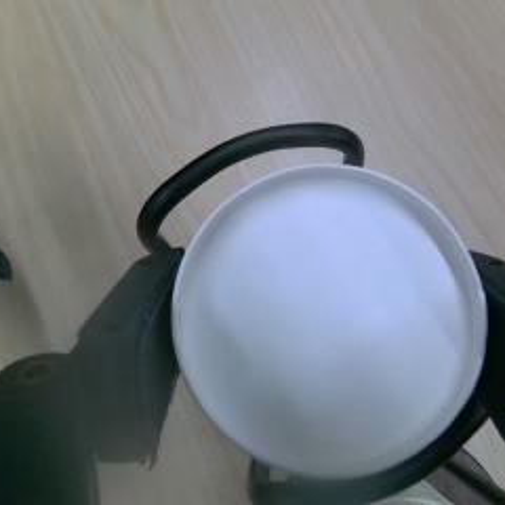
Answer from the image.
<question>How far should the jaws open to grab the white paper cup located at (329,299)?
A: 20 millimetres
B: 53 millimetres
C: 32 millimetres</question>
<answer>B</answer>
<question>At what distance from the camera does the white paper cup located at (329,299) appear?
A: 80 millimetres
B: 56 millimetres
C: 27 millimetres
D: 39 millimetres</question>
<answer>A</answer>
